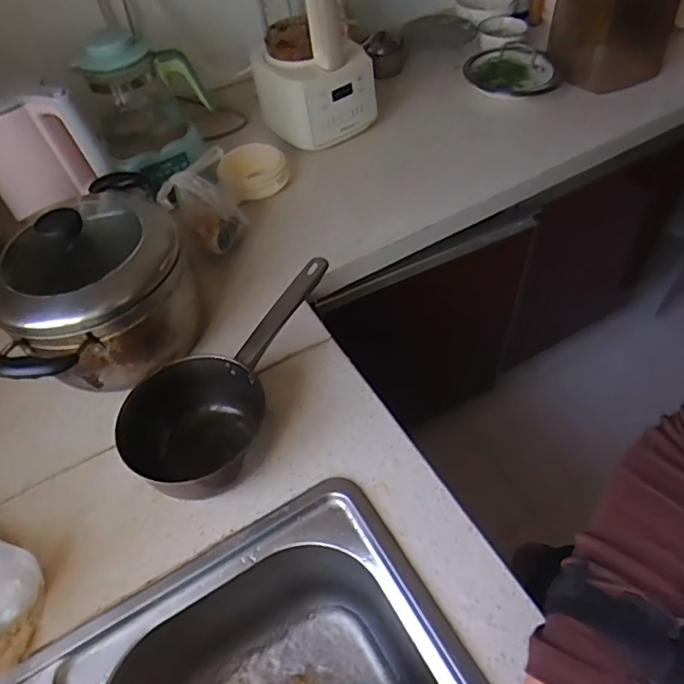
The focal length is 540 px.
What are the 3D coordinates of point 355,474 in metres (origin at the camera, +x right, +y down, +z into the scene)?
(0.016, 0.155, 0.626)

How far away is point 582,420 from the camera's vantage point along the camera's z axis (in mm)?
1516

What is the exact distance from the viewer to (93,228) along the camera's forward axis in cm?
74.4

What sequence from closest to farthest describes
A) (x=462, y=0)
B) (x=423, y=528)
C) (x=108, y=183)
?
(x=423, y=528) < (x=108, y=183) < (x=462, y=0)

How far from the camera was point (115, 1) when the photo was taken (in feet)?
3.10

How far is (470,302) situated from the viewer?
1268 mm

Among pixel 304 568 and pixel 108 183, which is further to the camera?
pixel 108 183

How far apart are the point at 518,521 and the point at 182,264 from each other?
114.0 centimetres

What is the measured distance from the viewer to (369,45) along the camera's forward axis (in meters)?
1.13

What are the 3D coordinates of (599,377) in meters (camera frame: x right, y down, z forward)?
(0.751, 0.104, 1.532)

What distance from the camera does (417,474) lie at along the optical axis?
2.021 ft

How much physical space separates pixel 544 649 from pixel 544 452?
1.30 metres

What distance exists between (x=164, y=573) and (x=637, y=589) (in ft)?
1.53

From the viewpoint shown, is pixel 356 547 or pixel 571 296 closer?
pixel 356 547

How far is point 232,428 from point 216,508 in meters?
0.10

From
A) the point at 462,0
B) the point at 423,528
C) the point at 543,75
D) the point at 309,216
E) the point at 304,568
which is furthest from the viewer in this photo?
the point at 462,0

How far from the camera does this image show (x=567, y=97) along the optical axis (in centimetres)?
104.5

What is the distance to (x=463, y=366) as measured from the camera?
55.25 inches

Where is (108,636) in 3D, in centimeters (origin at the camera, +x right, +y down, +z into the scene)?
(-23.2, 29.4, 54.2)

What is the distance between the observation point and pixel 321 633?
0.69 m

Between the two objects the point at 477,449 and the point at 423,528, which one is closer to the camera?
the point at 423,528

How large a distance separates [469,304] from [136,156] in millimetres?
773

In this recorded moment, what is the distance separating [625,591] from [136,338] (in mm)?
580
